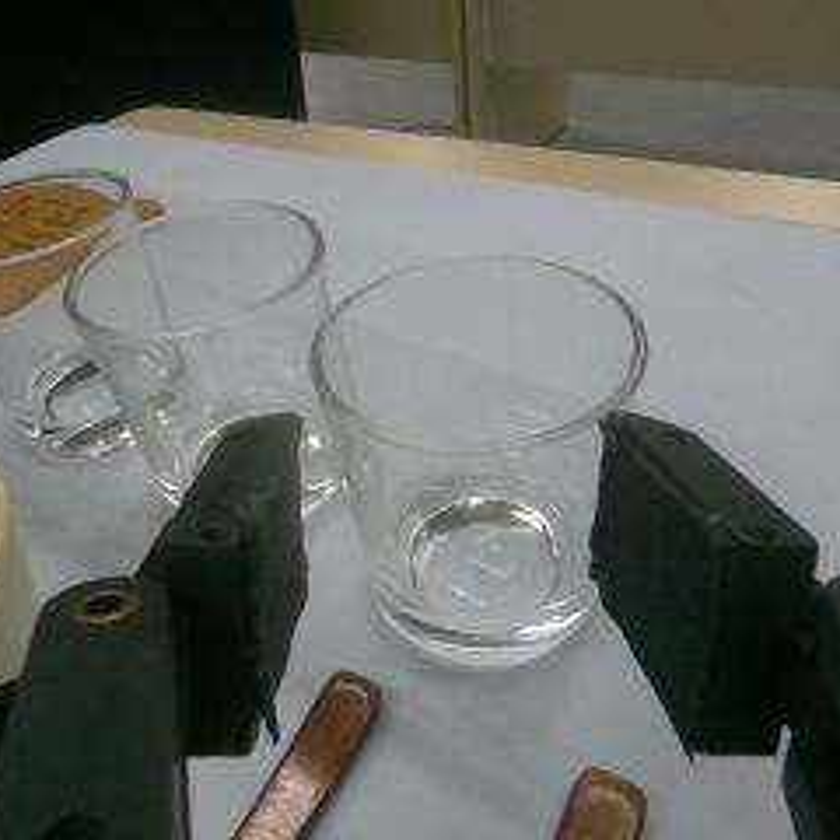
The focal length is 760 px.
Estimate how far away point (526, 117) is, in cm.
200.8
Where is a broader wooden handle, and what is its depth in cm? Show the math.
Position in the image: (334, 733)
Edge pixels: (289, 751), (337, 780)
Size in pixels = √((337 − 289)² + (780 − 751)²) = 56 px
Real size ≈ 1.3 cm
Depth = focal length × real size / size in pixels = 760 × 1.3 / 56 = 17.6 cm
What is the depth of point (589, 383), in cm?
18.5
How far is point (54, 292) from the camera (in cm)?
23.7
